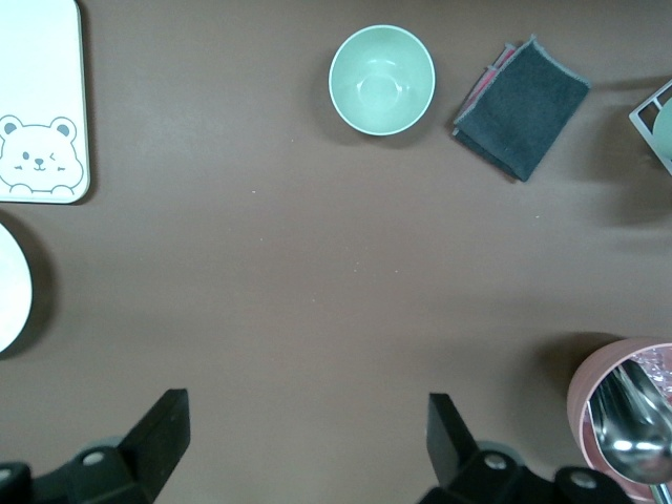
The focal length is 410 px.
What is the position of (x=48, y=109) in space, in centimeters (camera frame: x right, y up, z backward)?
(-37.6, 18.7, -52.2)

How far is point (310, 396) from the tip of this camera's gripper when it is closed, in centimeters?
43.2

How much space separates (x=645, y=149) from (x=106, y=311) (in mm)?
744

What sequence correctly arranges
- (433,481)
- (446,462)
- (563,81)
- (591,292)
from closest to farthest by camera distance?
1. (446,462)
2. (563,81)
3. (591,292)
4. (433,481)

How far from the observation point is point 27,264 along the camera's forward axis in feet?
1.828

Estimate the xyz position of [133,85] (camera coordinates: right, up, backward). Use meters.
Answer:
(-0.263, 0.216, -0.517)

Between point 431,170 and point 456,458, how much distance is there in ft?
1.467

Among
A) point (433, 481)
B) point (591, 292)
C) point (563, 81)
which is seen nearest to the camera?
point (563, 81)

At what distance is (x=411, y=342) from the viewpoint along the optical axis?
0.555 m

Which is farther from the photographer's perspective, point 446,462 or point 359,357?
point 359,357

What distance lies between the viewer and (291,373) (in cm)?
56.7

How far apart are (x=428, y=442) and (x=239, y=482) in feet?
1.816

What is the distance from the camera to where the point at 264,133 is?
1.708 ft

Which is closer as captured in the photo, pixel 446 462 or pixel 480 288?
pixel 446 462

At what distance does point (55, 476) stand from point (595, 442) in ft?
1.852

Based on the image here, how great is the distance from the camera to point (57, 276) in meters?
0.559

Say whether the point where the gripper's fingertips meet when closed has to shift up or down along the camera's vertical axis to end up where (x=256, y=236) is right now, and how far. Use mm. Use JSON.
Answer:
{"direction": "up", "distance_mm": 82}

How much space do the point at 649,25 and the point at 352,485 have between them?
0.716 meters

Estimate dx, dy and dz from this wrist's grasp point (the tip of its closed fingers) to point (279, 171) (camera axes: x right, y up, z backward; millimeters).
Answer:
(-65, 166, -363)

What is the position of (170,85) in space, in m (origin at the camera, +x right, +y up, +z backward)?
(-0.215, 0.215, -0.516)

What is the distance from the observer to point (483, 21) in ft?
1.615

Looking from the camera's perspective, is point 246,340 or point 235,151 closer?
point 235,151

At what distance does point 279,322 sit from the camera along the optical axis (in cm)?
55.7

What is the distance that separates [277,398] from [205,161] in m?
0.340

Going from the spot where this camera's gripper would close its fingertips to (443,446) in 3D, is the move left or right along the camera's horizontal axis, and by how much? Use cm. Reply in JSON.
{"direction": "right", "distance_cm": 4.3}

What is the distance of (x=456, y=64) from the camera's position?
500 millimetres

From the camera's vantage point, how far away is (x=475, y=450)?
0.370 feet
